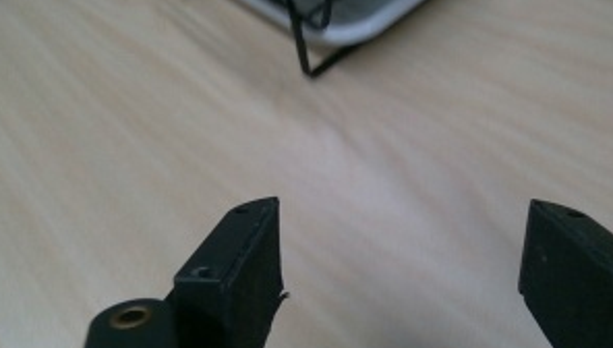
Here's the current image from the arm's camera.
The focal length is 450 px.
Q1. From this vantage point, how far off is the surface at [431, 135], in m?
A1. around 0.185 m

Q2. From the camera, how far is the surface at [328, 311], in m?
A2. around 0.150 m

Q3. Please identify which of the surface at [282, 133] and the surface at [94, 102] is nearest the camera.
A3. the surface at [282, 133]

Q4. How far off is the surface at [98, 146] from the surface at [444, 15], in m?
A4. around 0.176 m

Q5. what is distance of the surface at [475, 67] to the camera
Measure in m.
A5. around 0.203 m

